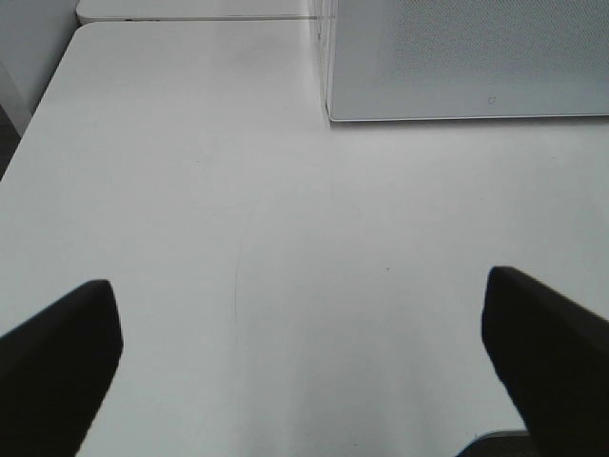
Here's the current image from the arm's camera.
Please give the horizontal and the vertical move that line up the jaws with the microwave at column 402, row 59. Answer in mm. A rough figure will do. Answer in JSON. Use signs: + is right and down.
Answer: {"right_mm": 105, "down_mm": -44}
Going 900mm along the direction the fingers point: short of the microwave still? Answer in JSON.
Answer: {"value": false}
